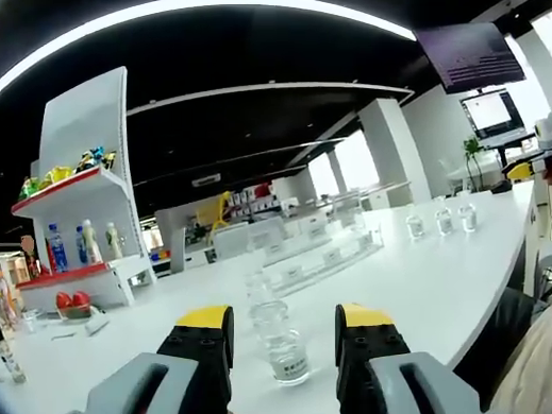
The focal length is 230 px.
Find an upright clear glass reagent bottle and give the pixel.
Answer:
(282, 341)

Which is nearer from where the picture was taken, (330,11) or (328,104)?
(330,11)

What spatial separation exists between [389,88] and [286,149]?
2971mm

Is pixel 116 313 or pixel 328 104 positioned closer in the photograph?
pixel 116 313

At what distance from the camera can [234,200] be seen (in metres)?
6.01

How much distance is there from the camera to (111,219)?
898 millimetres

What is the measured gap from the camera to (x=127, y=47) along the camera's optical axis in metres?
1.49

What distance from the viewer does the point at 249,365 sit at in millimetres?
231

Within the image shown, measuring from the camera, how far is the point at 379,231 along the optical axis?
1.902 feet

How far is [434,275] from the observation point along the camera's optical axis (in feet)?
0.94

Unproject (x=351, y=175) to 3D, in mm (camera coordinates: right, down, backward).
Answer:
(1937, -796, -5494)

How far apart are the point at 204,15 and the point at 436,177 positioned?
547.6 cm

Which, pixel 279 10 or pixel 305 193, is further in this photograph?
pixel 305 193

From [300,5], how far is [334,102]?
115.26 inches

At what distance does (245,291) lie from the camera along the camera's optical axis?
0.56 m

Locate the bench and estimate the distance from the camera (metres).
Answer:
(435, 278), 0.276 metres

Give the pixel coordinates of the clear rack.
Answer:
[323,252]

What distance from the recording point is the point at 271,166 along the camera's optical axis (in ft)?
19.29

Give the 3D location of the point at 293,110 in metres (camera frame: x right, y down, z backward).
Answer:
(0.325, -1.870, -4.078)

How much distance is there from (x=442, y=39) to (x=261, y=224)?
146.0cm
